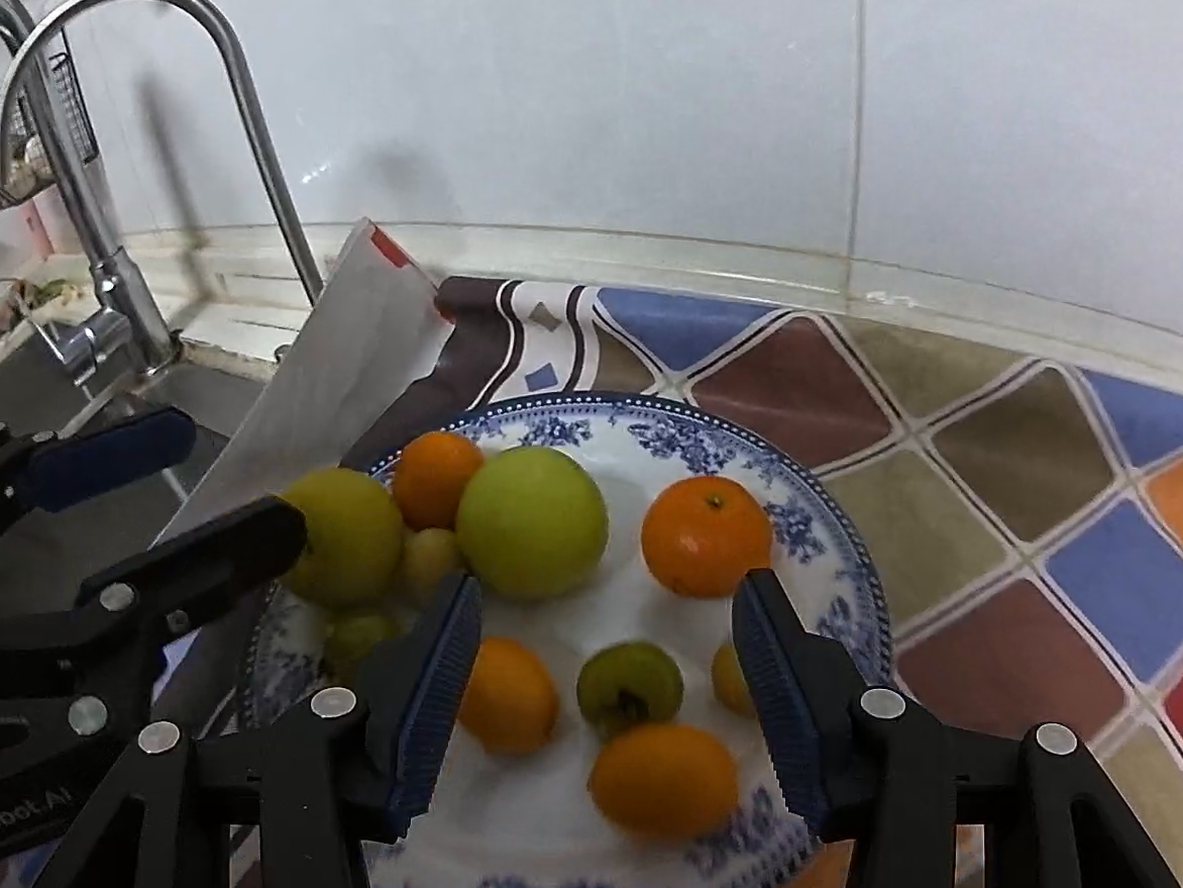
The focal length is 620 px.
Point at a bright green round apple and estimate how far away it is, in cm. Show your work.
Location: (533, 515)
Edge pixels: (479, 471), (586, 578)
Apparent size = sqrt((586 - 479)^2 + (578 - 471)^2) = 151 px
True size: about 4.9 cm
Distance = focal length * true size / apparent size = 620 * 4.9 / 151 = 20.1 cm
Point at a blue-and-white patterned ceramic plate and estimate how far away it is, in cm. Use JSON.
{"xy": [510, 867], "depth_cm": 13.5}
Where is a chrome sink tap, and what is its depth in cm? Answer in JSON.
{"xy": [129, 315], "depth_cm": 37.6}
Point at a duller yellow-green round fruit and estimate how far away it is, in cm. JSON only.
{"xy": [353, 520], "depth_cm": 18.5}
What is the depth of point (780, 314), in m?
0.249
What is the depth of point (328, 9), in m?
0.257
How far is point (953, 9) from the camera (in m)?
0.162
